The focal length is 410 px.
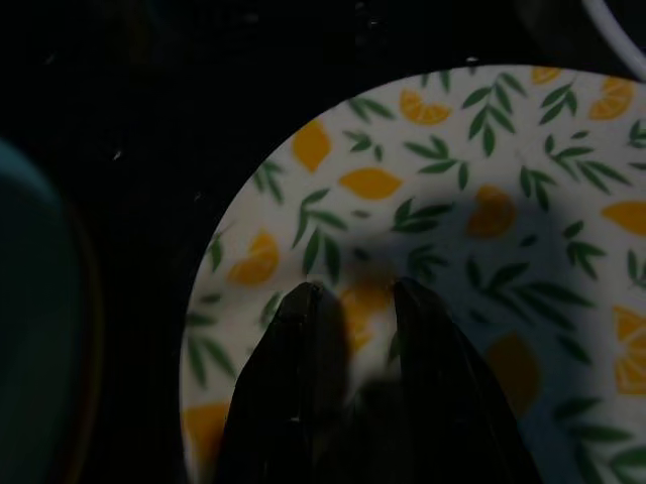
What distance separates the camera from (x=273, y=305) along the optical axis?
0.118 m

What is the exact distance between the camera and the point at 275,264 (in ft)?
0.406

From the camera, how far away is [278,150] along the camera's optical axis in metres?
0.138

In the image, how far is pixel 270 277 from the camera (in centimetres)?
12.1

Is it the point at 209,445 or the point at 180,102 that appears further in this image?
the point at 180,102

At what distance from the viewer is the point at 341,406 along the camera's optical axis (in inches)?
4.24

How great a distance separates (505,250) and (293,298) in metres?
0.069

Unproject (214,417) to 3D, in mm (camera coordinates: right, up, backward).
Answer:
(-29, -48, -105)

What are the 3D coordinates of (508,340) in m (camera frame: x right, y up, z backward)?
(0.051, -0.029, -0.114)

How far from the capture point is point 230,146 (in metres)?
0.156

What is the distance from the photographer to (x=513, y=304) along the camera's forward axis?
0.388ft

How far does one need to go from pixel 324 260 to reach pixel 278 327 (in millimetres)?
40

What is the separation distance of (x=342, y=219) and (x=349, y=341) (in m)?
0.040

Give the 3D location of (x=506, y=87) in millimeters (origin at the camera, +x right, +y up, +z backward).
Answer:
(68, 57, -154)

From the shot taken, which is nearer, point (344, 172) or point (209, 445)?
point (209, 445)

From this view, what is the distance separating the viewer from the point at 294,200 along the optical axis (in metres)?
0.135

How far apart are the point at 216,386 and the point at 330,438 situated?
0.033m

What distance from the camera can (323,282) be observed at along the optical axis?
0.122 meters

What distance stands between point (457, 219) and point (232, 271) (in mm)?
73

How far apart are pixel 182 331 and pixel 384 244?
0.234 feet

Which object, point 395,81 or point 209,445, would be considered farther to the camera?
point 395,81
